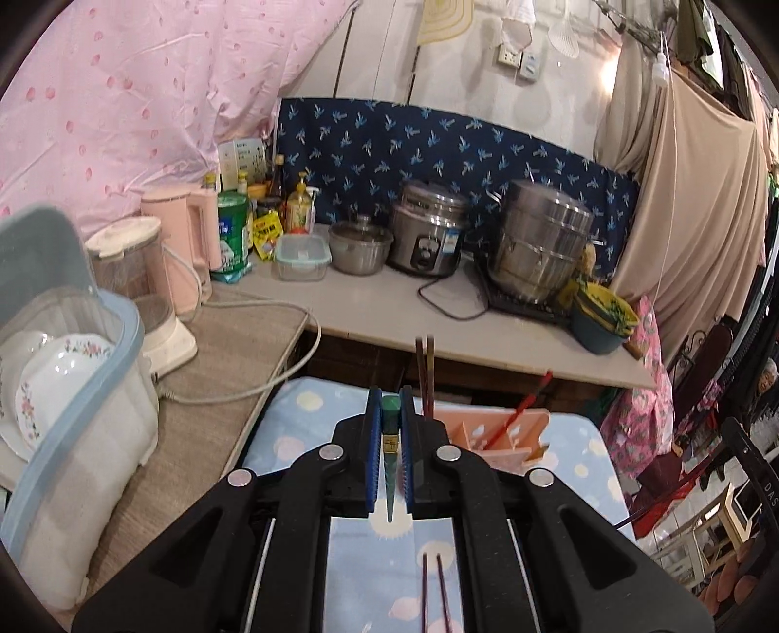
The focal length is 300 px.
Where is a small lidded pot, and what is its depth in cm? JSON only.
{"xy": [360, 246], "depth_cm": 79.0}
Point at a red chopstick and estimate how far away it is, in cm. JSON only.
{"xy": [523, 407], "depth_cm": 35.7}
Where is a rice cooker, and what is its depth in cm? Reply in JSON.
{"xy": [428, 239], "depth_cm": 82.1}
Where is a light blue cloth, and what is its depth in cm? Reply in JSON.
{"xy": [302, 438], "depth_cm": 43.0}
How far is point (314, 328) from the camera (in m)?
0.624
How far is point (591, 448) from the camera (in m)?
0.480
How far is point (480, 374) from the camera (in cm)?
80.4
